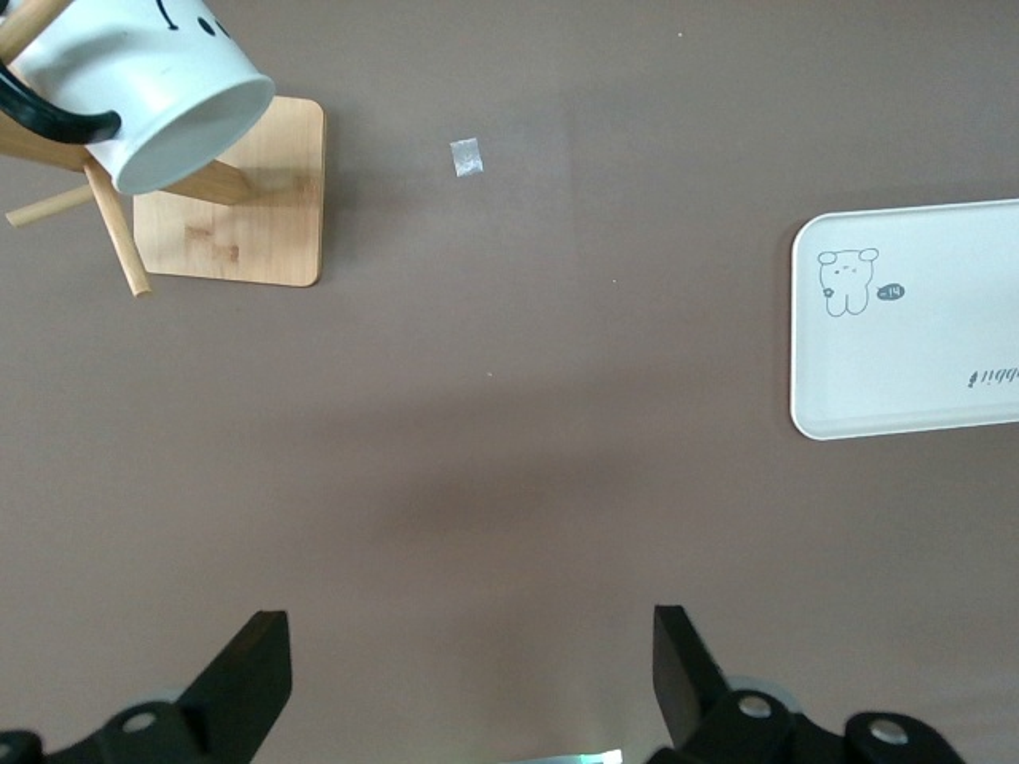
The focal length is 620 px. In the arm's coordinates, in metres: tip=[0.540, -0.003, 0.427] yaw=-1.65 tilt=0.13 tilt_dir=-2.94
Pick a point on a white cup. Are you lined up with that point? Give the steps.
White cup: pixel (156, 62)
Going straight down, the gripper lands at: (486, 356)
Offset right in the picture ≈ -0.137 m
Offset up in the picture ≈ 0.182 m
Picture right, in the arm's axes = (cos(yaw), sin(yaw)) = (cos(-1.65), sin(-1.65)) = (-0.079, -0.997)
Picture up, in the arm's axes = (-sin(yaw), cos(yaw)) = (0.997, -0.079)
Move = offset right × picture right + offset up × picture up = -0.137 × (-0.079, -0.997) + 0.182 × (0.997, -0.079) = (0.192, 0.122) m
New position = tip + move = (0.540, -0.003) + (0.192, 0.122) = (0.732, 0.119) m
Distance to move = √(0.192² + 0.122²) = 0.227 m
Lined up (within 0.02 m)? 0.227 ≥ 0.02, so no
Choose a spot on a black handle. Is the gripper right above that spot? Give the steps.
Black handle: pixel (48, 120)
Going straight down, the gripper lands at: (486, 356)
Offset right in the picture ≈ -0.173 m
Offset up in the picture ≈ 0.154 m
Picture right, in the arm's axes = (cos(yaw), sin(yaw)) = (cos(-1.65), sin(-1.65)) = (-0.079, -0.997)
Picture up, in the arm's axes = (-sin(yaw), cos(yaw)) = (0.997, -0.079)
Move = offset right × picture right + offset up × picture up = -0.173 × (-0.079, -0.997) + 0.154 × (0.997, -0.079) = (0.167, 0.160) m
New position = tip + move = (0.540, -0.003) + (0.167, 0.160) = (0.707, 0.157) m
Distance to move = √(0.167² + 0.160²) = 0.231 m
Lined up (within 0.02 m)? 0.231 ≥ 0.02, so no
